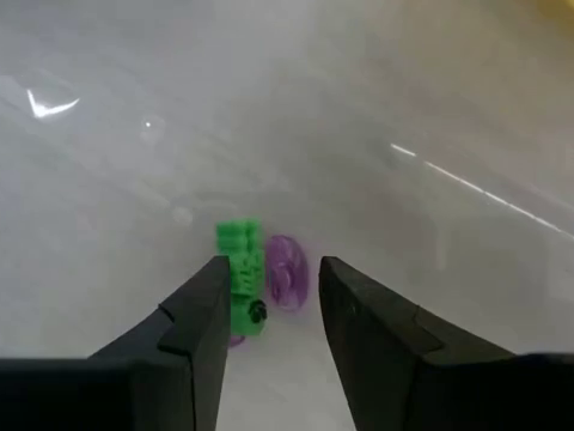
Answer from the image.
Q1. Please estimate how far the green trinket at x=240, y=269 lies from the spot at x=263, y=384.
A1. 4.4 cm

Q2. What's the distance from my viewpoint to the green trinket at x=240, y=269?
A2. Maybe 11.2 cm.

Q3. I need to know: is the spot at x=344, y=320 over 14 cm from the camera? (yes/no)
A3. no

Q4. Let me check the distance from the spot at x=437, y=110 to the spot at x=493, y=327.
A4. About 6.5 cm apart.

